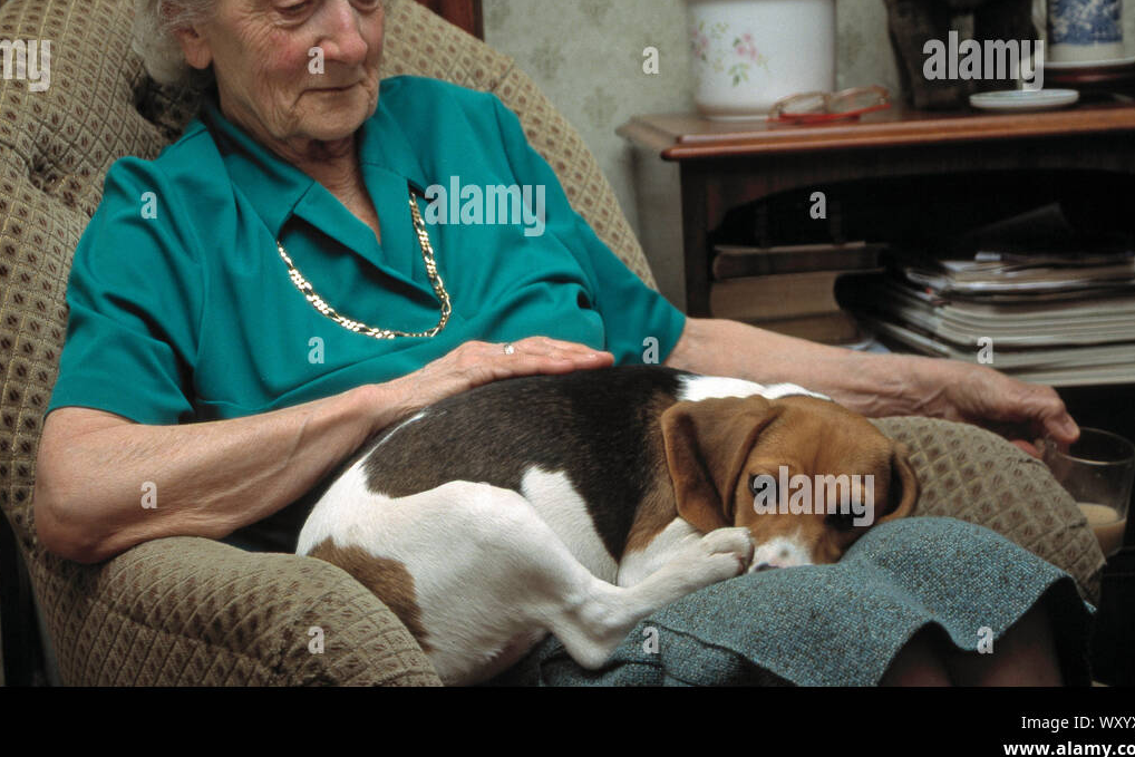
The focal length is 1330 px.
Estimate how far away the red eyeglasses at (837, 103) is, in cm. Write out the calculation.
Edge pixels: (769, 114), (889, 101)
Physical size ≈ 18.0 cm
Size in pixels = √((889 - 769)² + (114 - 101)²) = 121 px
Distance = focal length · physical size / size in pixels = 1330 · 18.0 / 121 = 197.9 cm
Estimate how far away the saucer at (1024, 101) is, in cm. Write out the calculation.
Edge pixels: (968, 103), (1079, 98)
Physical size ≈ 16.3 cm
Size in pixels = √((1079 - 968)² + (103 - 98)²) = 111 px
Distance = focal length · physical size / size in pixels = 1330 · 16.3 / 111 = 195.3 cm
